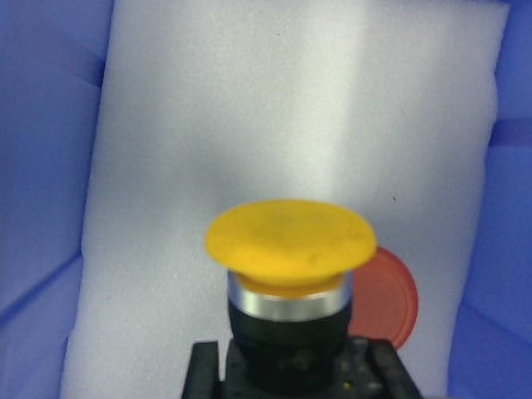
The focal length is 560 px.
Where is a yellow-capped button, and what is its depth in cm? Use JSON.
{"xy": [286, 241], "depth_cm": 13.6}
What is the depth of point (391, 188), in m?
0.246
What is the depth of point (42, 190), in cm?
17.7
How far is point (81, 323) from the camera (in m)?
0.239
